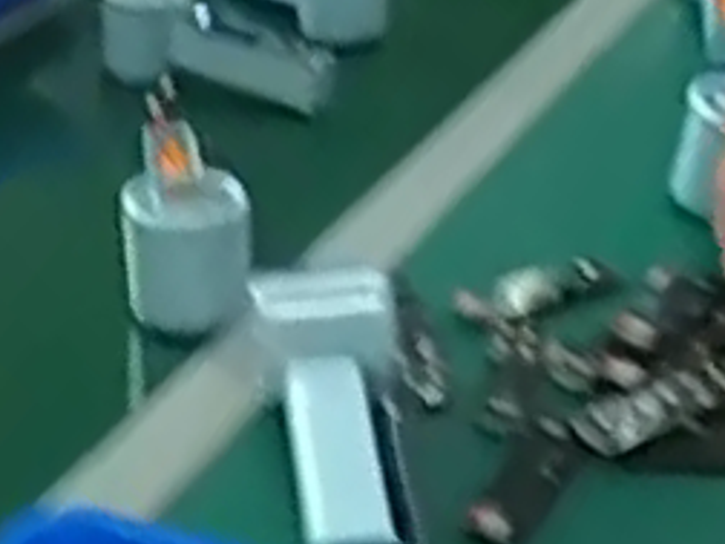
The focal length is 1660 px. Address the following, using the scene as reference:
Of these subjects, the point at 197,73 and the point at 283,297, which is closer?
the point at 283,297

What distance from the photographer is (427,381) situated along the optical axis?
2.389 feet

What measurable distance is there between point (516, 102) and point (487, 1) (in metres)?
0.339

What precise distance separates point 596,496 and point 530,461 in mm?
29

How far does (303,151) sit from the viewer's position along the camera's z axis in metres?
0.983

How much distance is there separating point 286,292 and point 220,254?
85 mm

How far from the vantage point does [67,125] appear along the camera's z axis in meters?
1.075

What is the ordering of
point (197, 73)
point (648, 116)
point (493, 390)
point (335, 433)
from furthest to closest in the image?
point (648, 116), point (197, 73), point (493, 390), point (335, 433)

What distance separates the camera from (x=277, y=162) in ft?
3.278

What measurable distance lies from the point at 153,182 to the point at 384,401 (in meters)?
0.168

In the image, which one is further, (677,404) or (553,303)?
(553,303)

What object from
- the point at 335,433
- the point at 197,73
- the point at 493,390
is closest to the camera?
the point at 335,433

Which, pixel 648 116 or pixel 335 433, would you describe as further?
pixel 648 116

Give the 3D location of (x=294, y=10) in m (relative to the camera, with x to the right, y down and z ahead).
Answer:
(-0.043, -0.166, 1.047)

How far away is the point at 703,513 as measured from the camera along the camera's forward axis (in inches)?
26.73

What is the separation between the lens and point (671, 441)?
693 mm

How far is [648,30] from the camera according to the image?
3.786 feet

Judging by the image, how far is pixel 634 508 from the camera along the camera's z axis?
67.9cm

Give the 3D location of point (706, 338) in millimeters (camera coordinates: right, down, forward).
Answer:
(150, 29, 744)

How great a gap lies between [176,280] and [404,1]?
0.925m

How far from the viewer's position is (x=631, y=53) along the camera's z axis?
1187 mm

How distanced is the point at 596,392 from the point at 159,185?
222 mm

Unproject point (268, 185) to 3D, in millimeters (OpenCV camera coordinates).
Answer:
(-58, -53, 1019)
